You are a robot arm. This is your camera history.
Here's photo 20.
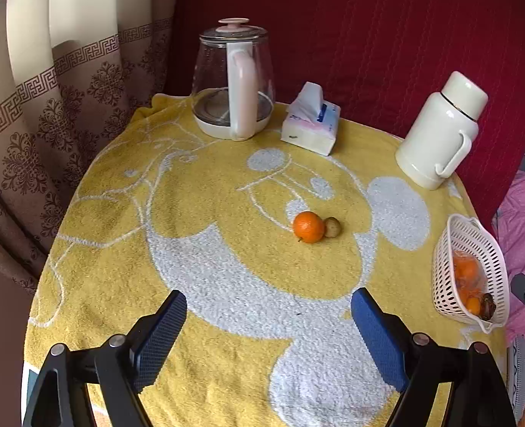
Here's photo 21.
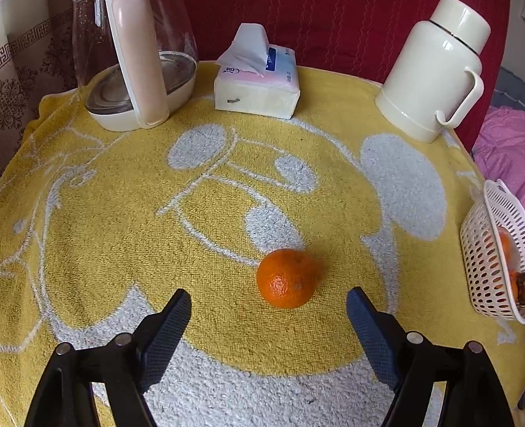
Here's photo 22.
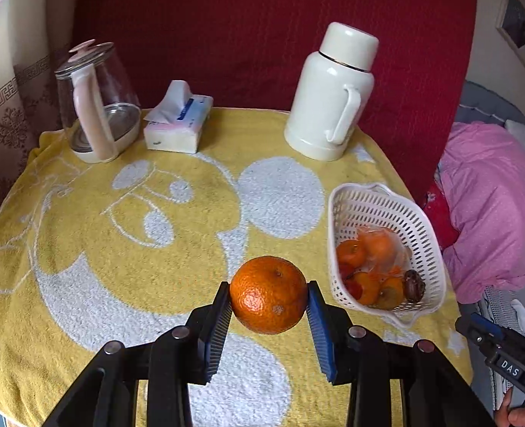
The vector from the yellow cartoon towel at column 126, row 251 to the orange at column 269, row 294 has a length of 9 inches.
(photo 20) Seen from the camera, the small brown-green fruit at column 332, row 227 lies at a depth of 11 inches.
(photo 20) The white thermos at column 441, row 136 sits 12 inches from the camera.
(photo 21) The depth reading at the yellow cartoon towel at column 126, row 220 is 7 inches.
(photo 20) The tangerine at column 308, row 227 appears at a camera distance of 11 inches.
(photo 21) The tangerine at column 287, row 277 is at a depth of 5 inches.
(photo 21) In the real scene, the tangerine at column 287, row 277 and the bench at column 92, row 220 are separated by 7 inches, point to point.
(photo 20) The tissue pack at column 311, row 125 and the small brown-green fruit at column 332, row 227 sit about 7 inches from each other.
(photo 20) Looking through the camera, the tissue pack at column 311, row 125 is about 15 inches away.
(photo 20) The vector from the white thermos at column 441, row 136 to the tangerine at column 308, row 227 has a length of 12 inches.
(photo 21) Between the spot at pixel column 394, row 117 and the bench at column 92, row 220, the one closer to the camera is the bench at column 92, row 220.
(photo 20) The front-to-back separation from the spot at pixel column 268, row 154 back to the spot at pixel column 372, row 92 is 14 inches.
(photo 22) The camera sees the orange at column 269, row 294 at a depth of 4 inches.
